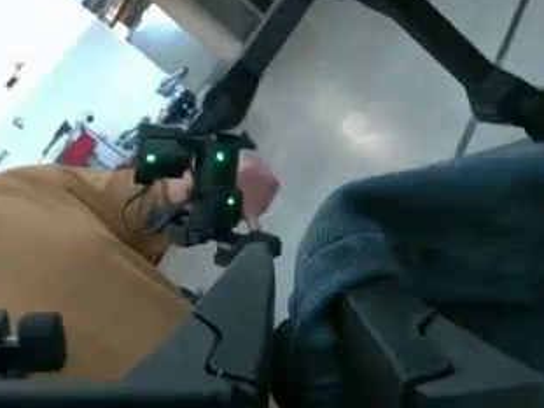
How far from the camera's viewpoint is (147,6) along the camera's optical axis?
17.693ft

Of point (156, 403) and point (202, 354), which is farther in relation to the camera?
point (202, 354)

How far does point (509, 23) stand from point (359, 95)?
1245mm

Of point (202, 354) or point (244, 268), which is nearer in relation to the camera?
point (202, 354)

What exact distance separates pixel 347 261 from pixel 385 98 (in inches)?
143.87

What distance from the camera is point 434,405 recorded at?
5.5cm

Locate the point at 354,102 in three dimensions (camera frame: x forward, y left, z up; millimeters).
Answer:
(4019, -578, 724)

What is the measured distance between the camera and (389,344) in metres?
0.068

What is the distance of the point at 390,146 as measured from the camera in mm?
3150

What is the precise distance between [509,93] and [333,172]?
2843 millimetres

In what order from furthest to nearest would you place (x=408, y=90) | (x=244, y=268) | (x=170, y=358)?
(x=408, y=90) > (x=244, y=268) > (x=170, y=358)

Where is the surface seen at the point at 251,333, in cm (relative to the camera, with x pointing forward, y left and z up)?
(6.9, 0.3, -1.5)

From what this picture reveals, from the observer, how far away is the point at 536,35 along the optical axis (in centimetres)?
270.3

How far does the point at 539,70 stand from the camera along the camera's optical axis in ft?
8.251

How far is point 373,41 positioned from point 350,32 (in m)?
0.634

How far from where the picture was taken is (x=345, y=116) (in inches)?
156.75

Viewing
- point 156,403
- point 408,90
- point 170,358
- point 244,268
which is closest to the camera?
point 156,403

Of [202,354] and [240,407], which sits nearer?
[240,407]

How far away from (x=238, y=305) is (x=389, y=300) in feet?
0.069

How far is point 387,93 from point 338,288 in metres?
3.683

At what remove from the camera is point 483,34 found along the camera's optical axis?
3078 millimetres

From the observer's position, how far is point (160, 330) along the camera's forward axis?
63.1cm

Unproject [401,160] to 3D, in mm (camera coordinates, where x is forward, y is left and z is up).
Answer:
(2964, -665, 230)
